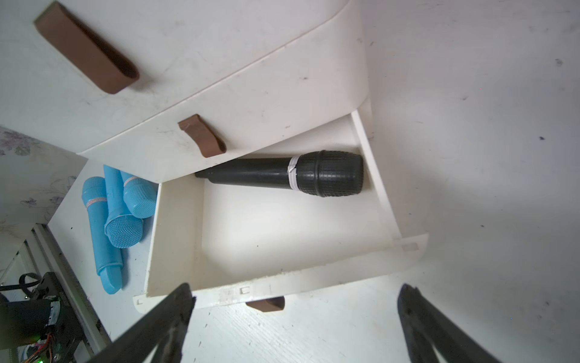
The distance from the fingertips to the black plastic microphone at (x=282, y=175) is 13.6 centimeters.
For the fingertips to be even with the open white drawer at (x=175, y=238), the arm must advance 12.5 centimeters.
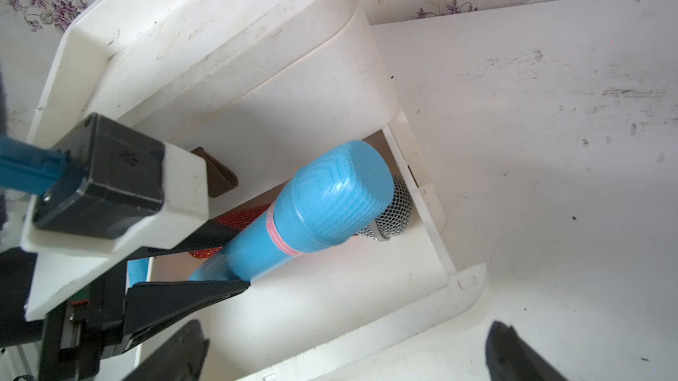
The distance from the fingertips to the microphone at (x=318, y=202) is 5.9 centimeters.
